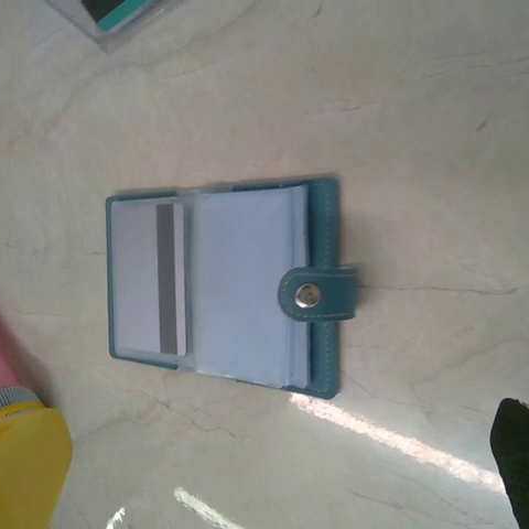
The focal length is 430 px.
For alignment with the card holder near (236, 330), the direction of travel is left.
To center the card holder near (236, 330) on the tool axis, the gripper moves 23 millimetres to the left and 55 millimetres down.
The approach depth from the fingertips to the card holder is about 118 millimetres.
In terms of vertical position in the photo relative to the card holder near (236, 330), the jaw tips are further down.
